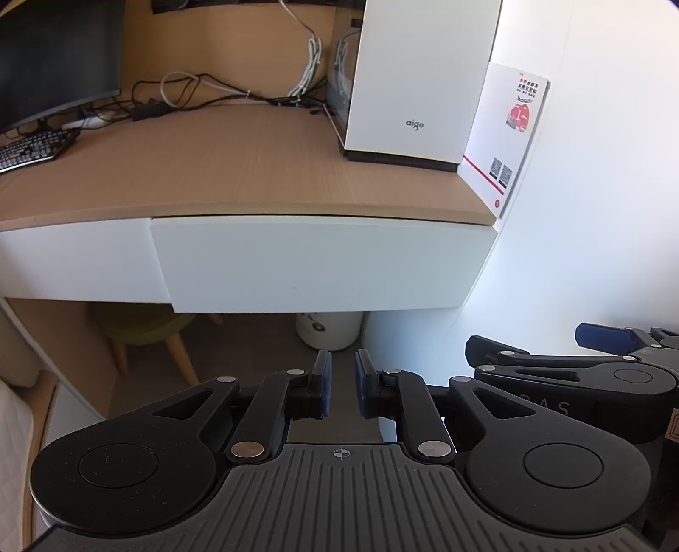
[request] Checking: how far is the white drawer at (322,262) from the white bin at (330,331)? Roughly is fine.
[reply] That's roughly 23 inches.
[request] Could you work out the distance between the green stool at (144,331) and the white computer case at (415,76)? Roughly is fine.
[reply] About 32 inches apart.
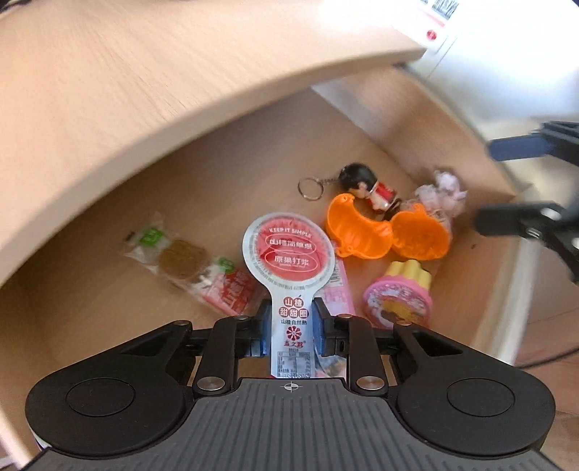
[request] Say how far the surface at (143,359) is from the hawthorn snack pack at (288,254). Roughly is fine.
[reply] It comes to 4 inches.
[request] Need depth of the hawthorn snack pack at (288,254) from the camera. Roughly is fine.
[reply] 6 inches.
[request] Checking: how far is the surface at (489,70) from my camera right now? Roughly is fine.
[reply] The camera is 7 inches from the surface at (489,70).
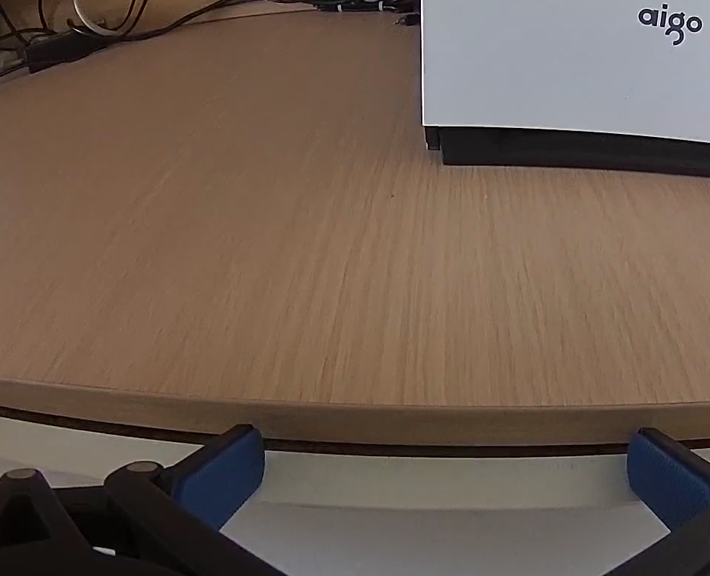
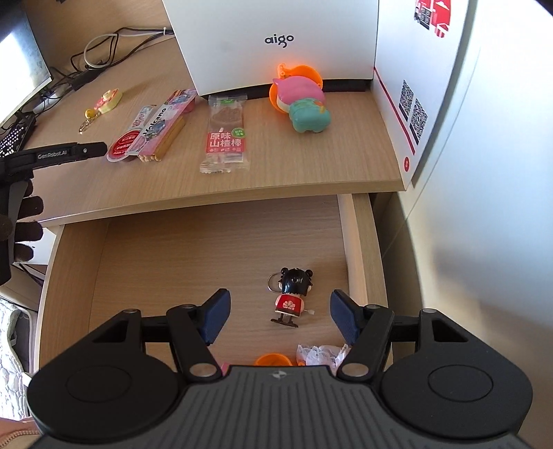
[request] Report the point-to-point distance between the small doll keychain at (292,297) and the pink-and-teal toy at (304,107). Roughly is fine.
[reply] I get 8 inches.
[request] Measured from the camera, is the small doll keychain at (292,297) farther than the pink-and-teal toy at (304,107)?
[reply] yep
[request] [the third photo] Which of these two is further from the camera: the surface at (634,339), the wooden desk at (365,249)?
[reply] The wooden desk at (365,249) is the more distant one.
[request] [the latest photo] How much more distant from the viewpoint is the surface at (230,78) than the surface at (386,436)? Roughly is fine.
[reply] Roughly 9 inches.
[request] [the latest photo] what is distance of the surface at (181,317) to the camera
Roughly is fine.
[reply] It's 3 inches away.
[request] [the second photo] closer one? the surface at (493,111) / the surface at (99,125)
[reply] The nearer one is the surface at (99,125).
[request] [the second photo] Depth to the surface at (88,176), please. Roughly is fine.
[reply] Around 3 inches.
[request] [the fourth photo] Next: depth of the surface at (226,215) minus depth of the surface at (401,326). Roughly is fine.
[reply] 10 inches, approximately.
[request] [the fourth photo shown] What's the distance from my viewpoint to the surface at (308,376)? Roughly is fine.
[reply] It's about 2 inches away.
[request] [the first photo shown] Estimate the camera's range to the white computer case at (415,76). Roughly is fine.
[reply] Close to 15 inches.
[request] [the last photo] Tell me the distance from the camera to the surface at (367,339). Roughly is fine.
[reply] I'd estimate 3 inches.
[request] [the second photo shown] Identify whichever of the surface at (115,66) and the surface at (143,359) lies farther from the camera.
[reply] The surface at (115,66), by depth.
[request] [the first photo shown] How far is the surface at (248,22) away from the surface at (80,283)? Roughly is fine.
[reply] It comes to 27 inches.
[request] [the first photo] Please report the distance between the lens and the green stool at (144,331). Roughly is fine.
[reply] About 28 inches from the camera.
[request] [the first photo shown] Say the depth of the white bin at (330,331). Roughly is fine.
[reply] About 39 inches.
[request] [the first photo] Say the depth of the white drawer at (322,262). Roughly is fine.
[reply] Approximately 17 inches.
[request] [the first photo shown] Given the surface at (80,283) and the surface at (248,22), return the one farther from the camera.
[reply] It's the surface at (248,22).
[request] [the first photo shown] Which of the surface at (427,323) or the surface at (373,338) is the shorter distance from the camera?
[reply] The closer one is the surface at (427,323).
